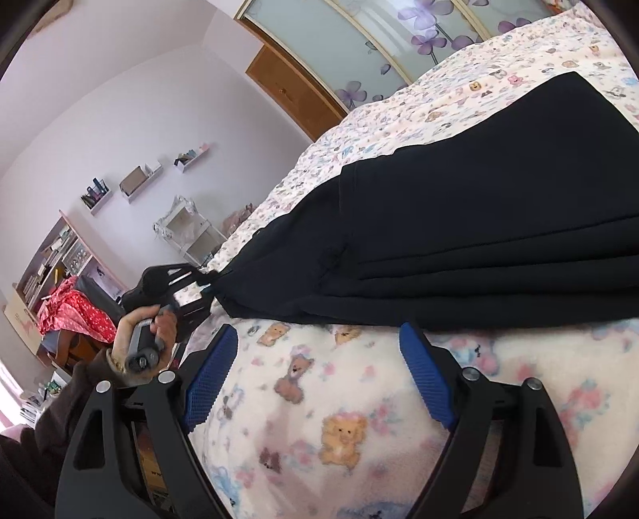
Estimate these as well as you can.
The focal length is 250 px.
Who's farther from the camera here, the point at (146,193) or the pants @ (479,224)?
The point at (146,193), I'd say.

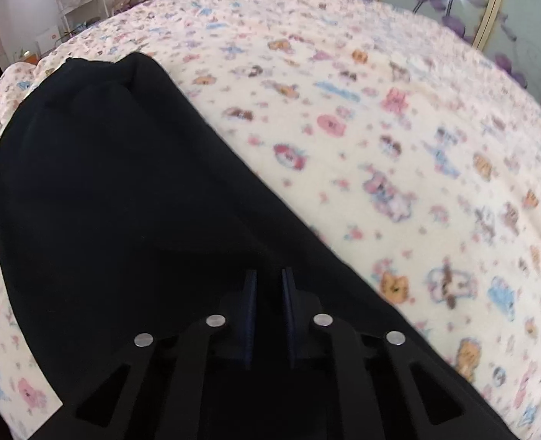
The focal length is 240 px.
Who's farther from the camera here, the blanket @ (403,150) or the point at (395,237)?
The blanket @ (403,150), I'd say.

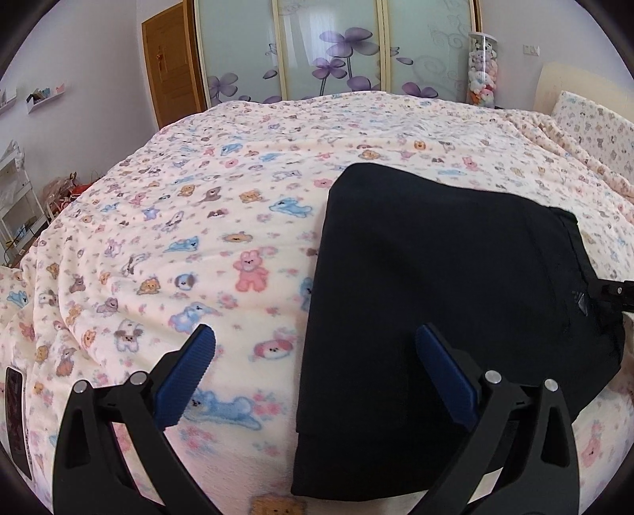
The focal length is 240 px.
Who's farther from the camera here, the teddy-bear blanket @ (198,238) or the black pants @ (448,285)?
The teddy-bear blanket, I'd say.

